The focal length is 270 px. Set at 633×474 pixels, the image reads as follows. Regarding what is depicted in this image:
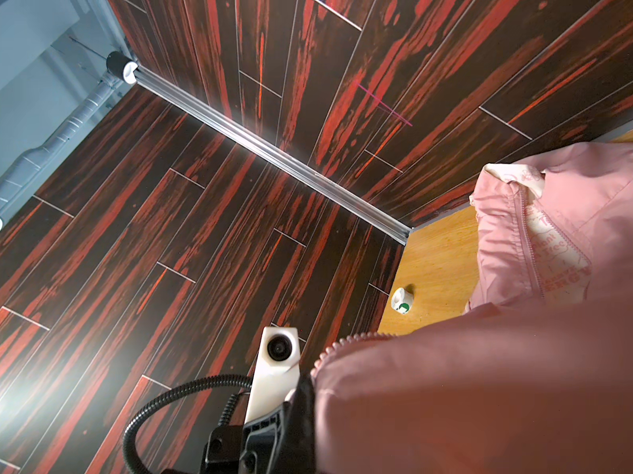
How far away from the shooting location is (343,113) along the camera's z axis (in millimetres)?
579

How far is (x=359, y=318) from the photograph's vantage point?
0.809 metres

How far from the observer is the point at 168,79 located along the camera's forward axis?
771 mm

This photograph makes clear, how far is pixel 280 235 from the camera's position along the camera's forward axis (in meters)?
0.802

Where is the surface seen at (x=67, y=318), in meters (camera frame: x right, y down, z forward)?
(-0.587, 0.179, 0.621)

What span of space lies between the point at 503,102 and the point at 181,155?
2.554 ft

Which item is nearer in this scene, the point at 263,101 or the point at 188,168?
the point at 263,101

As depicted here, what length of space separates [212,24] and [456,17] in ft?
1.480

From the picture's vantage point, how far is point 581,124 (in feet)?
1.332

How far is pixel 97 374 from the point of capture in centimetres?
61.3

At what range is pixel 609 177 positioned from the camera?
0.298 metres

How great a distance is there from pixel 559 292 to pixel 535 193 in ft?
0.413

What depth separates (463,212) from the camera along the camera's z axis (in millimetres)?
616

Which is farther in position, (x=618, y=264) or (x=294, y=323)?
(x=294, y=323)

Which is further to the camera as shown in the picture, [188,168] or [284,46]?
[188,168]

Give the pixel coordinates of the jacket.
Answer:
(503, 391)

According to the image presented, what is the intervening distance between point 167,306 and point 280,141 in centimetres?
52.3

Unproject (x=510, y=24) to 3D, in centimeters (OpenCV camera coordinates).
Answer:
(24.6, -25.4, 33.9)
